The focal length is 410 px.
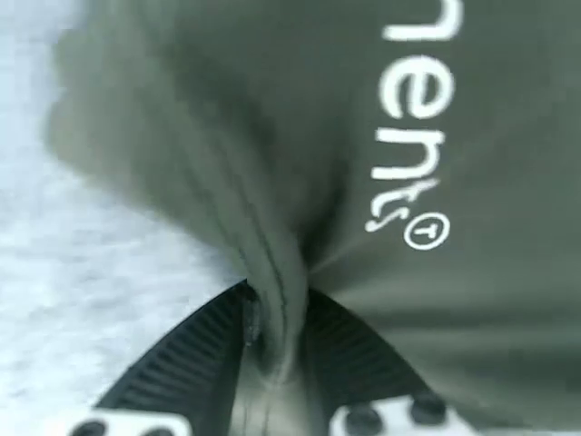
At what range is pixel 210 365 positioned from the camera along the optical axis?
0.097 metres

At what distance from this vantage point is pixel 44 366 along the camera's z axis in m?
0.146

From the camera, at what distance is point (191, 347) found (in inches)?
3.98

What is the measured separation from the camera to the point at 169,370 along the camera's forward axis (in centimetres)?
9.3

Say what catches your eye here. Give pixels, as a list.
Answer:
- olive shirt (272,182)

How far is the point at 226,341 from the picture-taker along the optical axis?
0.346 feet

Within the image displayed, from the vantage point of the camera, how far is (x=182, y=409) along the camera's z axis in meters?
0.084

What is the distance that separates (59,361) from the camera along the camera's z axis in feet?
0.476
